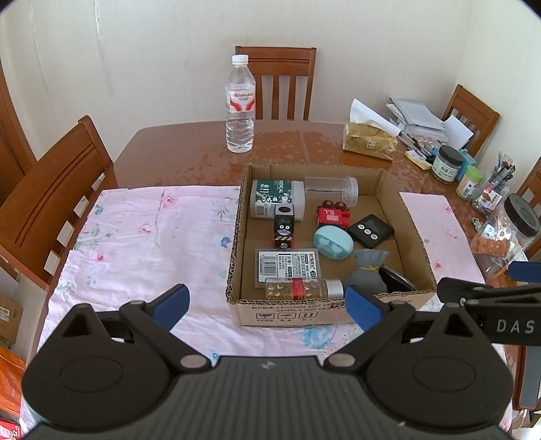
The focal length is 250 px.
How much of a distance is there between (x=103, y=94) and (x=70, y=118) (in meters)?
0.326

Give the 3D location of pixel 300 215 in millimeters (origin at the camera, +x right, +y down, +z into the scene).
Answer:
(50, -19, 380)

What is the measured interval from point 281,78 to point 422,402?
1.294 m

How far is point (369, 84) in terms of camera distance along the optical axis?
3.678 ft

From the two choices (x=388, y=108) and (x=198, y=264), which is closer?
(x=198, y=264)

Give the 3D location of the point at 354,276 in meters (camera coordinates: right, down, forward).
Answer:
(0.108, 0.060, 0.297)

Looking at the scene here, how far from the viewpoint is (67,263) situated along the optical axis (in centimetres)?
33.6

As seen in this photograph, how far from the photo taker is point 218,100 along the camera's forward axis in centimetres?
118.7

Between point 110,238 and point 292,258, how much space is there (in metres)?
0.312

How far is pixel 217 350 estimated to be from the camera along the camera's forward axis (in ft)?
0.909

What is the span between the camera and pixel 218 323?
0.983 feet

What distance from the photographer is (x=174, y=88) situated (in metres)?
1.109

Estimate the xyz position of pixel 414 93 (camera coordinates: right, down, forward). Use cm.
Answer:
(85.6, -78.1, 113.5)

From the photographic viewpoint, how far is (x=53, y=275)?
0.327 m

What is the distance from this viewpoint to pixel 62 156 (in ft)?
1.341

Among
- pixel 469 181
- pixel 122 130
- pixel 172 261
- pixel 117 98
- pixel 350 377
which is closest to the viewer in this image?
pixel 350 377

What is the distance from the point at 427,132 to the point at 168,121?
1.360 metres

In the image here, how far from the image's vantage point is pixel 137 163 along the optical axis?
0.529m

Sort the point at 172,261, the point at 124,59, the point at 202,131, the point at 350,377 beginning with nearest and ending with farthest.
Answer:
the point at 350,377 → the point at 172,261 → the point at 202,131 → the point at 124,59

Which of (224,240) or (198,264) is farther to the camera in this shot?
(224,240)

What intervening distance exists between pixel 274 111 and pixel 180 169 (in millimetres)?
861

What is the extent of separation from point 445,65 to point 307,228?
146.8 centimetres

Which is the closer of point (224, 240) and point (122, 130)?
point (224, 240)
